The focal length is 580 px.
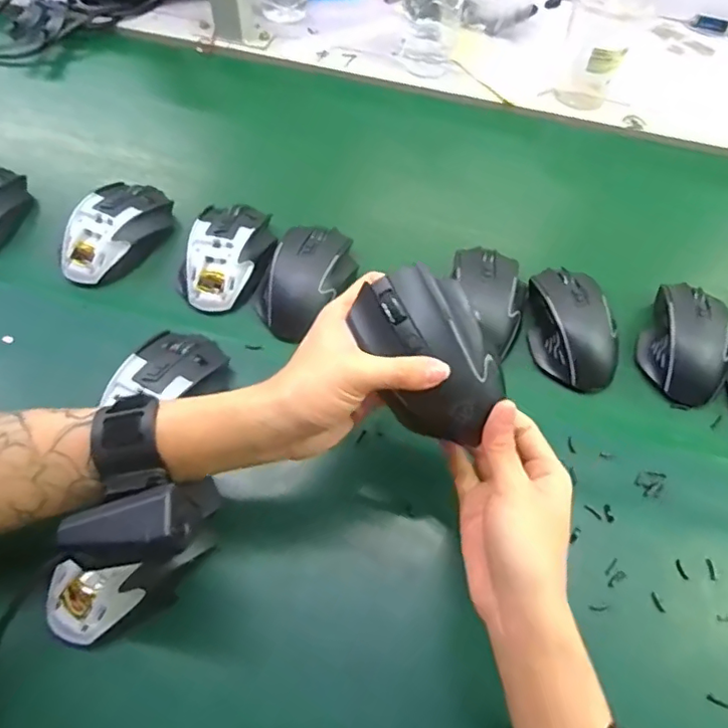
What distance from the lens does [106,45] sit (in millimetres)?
700

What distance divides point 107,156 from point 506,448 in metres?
0.517

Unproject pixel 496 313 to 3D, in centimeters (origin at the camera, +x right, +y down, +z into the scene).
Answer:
(11.3, -4.4, 48.3)

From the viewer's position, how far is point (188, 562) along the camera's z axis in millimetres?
387

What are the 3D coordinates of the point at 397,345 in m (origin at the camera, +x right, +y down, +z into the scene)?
(0.020, -0.012, 0.333)

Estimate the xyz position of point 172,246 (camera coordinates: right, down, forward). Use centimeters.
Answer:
(-18.3, -11.4, 55.5)

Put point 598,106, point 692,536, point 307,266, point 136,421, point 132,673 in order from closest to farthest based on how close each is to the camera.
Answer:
point 136,421
point 132,673
point 692,536
point 307,266
point 598,106

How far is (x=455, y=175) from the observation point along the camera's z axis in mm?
834

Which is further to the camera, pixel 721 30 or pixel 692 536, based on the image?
pixel 721 30

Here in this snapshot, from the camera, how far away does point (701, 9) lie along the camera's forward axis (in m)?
0.751

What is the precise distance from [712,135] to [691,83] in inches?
3.84

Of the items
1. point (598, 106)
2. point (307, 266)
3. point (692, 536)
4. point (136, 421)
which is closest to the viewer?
point (136, 421)

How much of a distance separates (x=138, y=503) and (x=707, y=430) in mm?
422

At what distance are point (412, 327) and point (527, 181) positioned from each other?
0.570m

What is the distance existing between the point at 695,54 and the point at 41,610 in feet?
3.064

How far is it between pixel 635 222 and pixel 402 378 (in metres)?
0.582

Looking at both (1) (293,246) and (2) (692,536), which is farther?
(1) (293,246)

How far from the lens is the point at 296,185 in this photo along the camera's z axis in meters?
0.849

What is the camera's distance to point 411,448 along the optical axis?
0.438 m

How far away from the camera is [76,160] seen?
0.594m

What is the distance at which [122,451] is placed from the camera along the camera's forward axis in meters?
0.331

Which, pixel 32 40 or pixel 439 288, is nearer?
pixel 439 288

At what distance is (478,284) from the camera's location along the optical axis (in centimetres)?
48.5
